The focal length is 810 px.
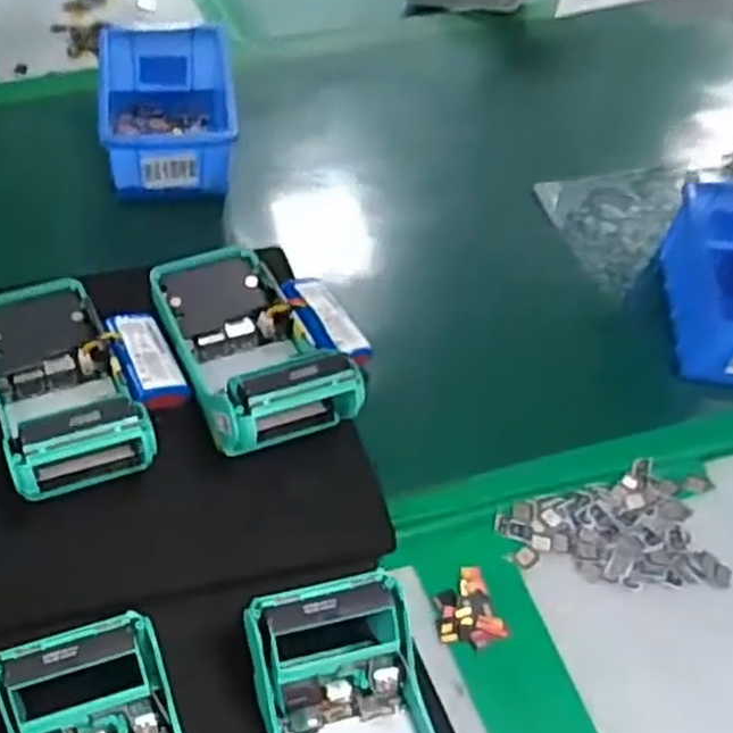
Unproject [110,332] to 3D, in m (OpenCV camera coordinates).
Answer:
(-0.158, -0.019, 0.492)

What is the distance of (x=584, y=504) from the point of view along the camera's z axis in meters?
0.51

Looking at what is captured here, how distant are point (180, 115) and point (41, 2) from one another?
0.26 meters

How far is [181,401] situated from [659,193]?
41.8cm

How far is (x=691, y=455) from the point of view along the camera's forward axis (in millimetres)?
554

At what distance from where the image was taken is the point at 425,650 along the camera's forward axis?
43.2 cm

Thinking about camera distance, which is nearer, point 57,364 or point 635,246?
point 57,364

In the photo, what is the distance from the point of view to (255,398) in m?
0.42

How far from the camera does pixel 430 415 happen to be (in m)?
0.59

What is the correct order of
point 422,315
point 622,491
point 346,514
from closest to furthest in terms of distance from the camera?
point 346,514 → point 622,491 → point 422,315

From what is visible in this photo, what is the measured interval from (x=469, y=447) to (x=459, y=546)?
0.339ft

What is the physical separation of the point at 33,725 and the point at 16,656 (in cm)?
3.2

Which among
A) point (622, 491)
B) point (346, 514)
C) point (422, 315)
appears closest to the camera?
point (346, 514)

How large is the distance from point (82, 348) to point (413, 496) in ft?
0.74

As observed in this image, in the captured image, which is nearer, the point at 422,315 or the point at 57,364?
the point at 57,364

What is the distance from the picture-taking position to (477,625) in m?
0.45

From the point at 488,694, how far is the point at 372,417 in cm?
22.9

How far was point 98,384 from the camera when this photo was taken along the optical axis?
1.583ft

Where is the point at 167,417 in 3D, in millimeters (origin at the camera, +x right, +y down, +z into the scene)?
(-120, 32, 478)

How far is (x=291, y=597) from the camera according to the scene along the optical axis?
0.37 metres

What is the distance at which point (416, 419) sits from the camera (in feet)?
1.94

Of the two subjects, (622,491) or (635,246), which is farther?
(635,246)

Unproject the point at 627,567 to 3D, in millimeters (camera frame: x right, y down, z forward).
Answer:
(150, 121, 489)
